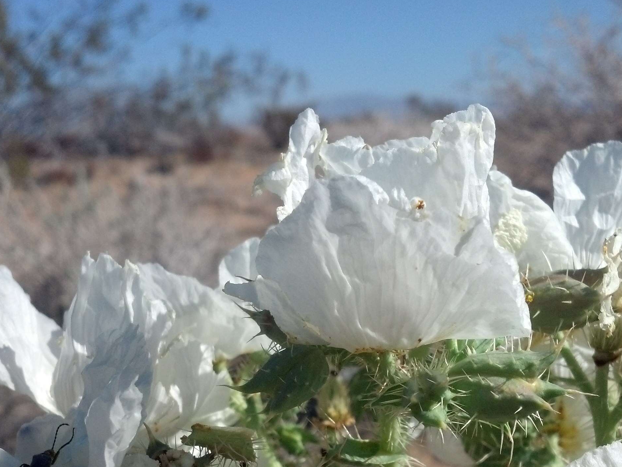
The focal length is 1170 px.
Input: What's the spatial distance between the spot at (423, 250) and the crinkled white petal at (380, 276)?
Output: Between the spot at (423, 250) and the crinkled white petal at (380, 276), the distance is 1.0 cm.
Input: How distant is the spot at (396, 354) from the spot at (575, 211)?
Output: The Euclidean distance from the spot at (575, 211) to the spot at (396, 354) measures 9.6 cm.
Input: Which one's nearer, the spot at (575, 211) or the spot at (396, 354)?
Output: Checking the spot at (575, 211) against the spot at (396, 354), the one with less depth is the spot at (396, 354).
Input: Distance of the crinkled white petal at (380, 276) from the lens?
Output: The crinkled white petal at (380, 276) appears at a camera distance of 23.4 cm.
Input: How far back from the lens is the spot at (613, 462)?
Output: Looking through the camera, the spot at (613, 462) is about 24.9 cm away.
